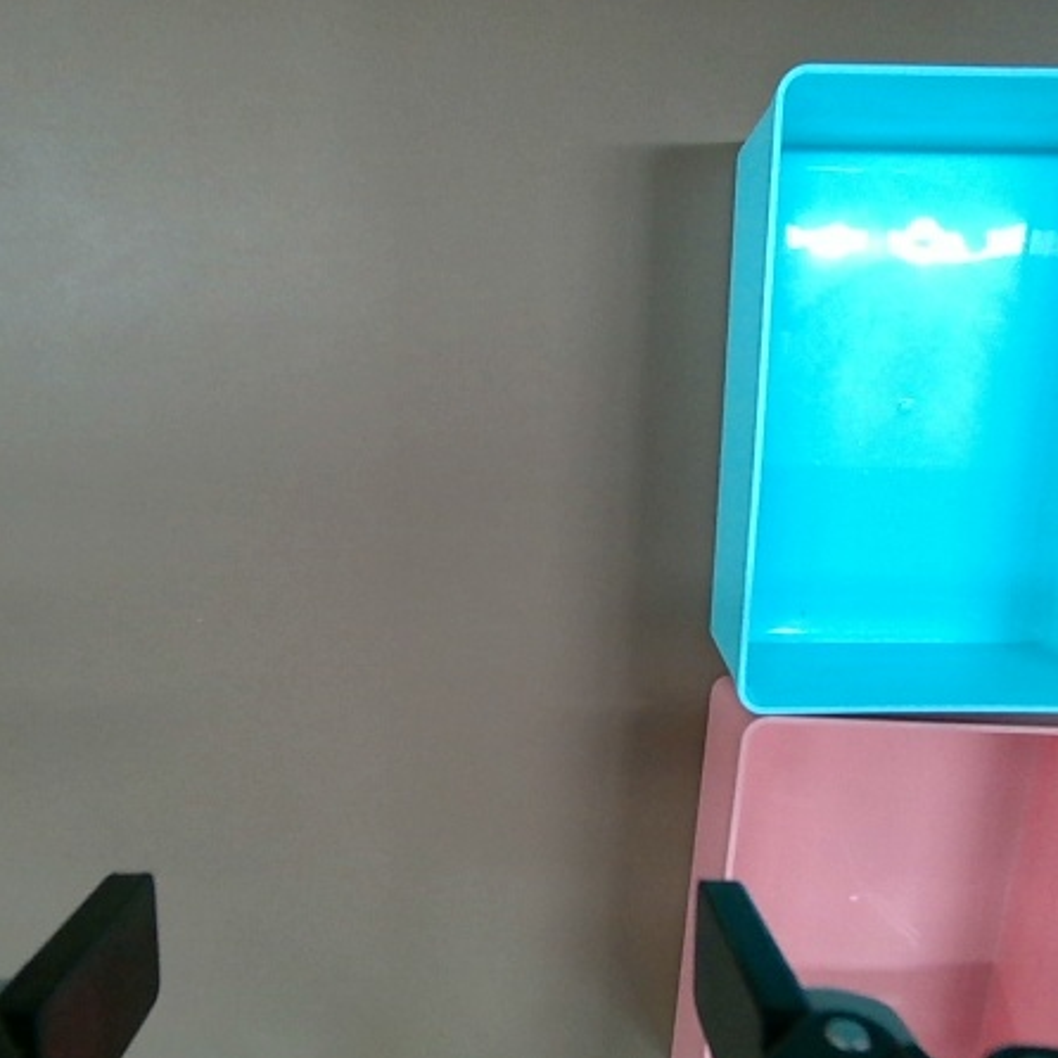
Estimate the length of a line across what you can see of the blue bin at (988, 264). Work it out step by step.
Actual size ≈ 32.4 cm
Edge pixels: (963, 710), (1000, 70)
Size in the image = √((1000 - 963)² + (710 - 70)²) = 641 px
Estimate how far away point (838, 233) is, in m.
0.540
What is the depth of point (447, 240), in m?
0.535
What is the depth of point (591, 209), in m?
0.532
